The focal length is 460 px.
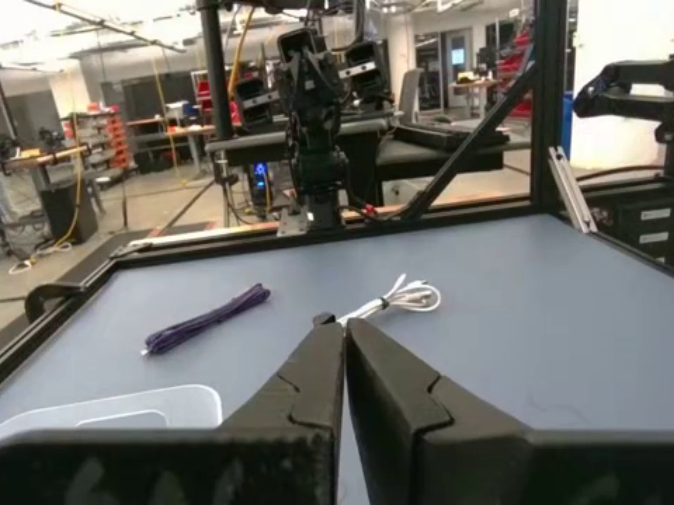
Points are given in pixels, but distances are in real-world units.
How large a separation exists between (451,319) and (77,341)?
1.354 ft

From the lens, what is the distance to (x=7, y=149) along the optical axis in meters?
3.762

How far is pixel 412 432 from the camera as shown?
61mm

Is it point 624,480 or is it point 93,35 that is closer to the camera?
point 624,480

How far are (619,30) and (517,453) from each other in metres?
3.869

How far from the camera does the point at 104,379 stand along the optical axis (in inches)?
16.76

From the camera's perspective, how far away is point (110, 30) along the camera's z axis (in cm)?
402.4

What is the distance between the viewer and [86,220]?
11.518 ft

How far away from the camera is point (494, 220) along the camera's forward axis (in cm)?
71.0

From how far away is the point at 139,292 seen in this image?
1.971ft

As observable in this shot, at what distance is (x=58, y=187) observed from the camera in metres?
3.498

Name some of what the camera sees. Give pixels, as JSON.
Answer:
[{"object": "purple cable", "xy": [208, 319]}]

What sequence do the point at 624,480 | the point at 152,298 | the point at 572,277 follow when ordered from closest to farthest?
the point at 624,480, the point at 572,277, the point at 152,298

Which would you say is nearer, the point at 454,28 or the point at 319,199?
the point at 319,199

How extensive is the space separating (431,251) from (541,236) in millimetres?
143

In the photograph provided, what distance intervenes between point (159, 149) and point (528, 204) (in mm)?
4324

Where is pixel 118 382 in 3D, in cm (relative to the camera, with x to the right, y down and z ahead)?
(-21.0, 12.5, 41.9)

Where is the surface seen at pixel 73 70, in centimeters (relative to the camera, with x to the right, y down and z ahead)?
(-250.2, -172.9, 412.2)
